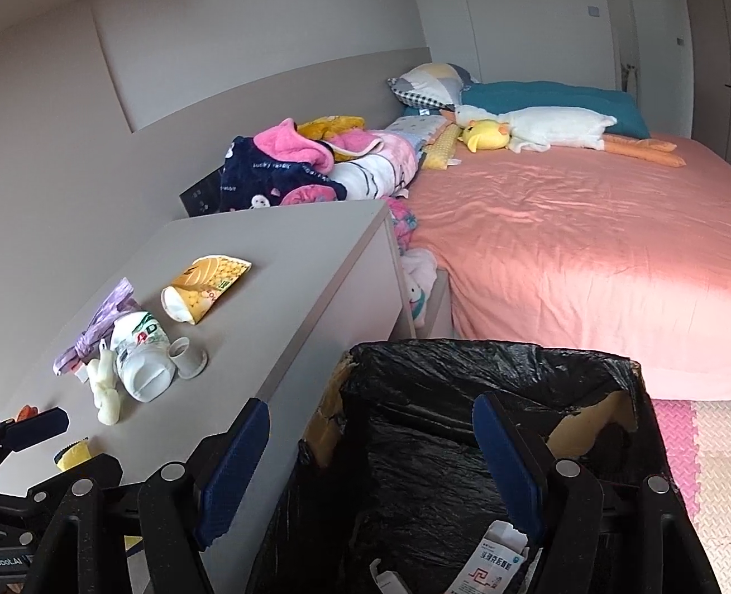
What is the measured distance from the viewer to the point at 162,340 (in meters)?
0.270

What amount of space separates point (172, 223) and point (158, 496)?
691mm

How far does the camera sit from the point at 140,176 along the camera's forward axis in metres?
0.546

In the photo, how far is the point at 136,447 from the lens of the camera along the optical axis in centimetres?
21.6

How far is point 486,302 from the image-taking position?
0.798 meters

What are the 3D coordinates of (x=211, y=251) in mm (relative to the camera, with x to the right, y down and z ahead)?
(-215, -65, 446)

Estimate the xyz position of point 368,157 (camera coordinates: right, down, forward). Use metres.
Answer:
(0.006, -0.372, 0.862)

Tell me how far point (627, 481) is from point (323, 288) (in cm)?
35.1

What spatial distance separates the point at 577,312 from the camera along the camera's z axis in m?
0.704

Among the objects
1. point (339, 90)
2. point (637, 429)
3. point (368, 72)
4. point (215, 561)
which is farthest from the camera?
point (368, 72)

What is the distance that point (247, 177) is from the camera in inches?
25.75

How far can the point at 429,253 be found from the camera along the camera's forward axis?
794mm

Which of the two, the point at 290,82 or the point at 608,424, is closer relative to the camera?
the point at 608,424

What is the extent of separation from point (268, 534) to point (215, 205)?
70.4 centimetres

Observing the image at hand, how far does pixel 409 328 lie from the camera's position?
55.6 cm

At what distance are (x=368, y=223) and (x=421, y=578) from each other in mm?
435

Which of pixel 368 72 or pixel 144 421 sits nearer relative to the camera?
pixel 144 421

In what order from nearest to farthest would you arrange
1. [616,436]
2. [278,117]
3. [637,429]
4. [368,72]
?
[637,429] → [616,436] → [278,117] → [368,72]

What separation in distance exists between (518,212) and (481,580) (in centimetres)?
86.6

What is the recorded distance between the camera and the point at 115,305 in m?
0.305

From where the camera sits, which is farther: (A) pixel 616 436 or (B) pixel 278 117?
(B) pixel 278 117

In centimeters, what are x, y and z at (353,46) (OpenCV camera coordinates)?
(-5.7, -111.8, 123.1)

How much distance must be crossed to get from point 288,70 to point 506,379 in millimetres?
1054
